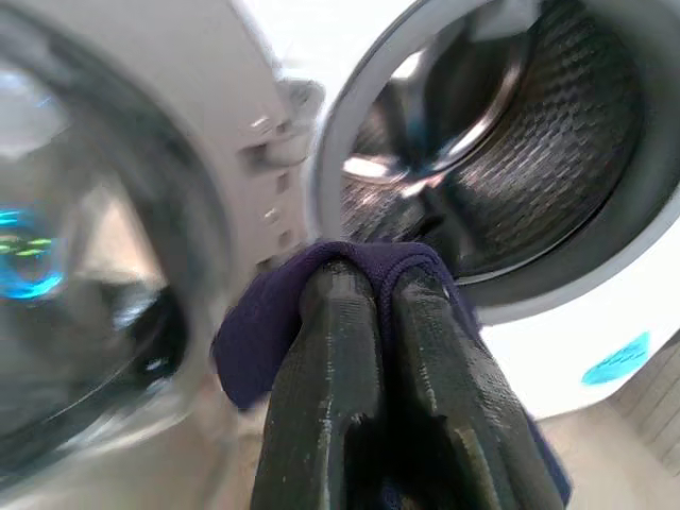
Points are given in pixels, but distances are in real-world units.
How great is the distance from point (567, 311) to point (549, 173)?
17.5cm

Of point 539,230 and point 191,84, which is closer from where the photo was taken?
point 191,84

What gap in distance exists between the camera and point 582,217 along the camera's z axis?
50.7cm

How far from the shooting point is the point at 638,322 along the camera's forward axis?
0.518 meters

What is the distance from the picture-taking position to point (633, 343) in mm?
540

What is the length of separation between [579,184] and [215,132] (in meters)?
0.451

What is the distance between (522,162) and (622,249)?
0.176 m

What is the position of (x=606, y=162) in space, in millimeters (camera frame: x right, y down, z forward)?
(296, -99, 484)

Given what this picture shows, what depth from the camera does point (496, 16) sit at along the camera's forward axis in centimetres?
32.5

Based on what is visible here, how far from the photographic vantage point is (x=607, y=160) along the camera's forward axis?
0.482 meters

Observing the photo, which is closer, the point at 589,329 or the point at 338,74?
the point at 338,74

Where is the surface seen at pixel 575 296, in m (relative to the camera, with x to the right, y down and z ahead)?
(0.264, 0.054, 0.489)

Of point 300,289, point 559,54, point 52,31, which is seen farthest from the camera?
point 559,54

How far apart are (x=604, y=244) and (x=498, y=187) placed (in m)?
0.161

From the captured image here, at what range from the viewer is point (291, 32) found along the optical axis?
24.1 centimetres

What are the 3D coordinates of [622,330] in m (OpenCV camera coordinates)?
(0.342, 0.100, 0.524)

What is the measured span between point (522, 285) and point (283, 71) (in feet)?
1.237

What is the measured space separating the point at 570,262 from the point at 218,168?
1.358ft

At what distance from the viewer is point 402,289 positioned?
7.5 cm

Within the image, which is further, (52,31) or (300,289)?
(52,31)

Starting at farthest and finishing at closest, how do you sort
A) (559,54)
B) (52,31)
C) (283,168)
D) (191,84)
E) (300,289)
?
(559,54) > (283,168) > (191,84) > (52,31) > (300,289)

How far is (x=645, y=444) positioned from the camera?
2.172ft

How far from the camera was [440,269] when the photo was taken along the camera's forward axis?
0.088 meters
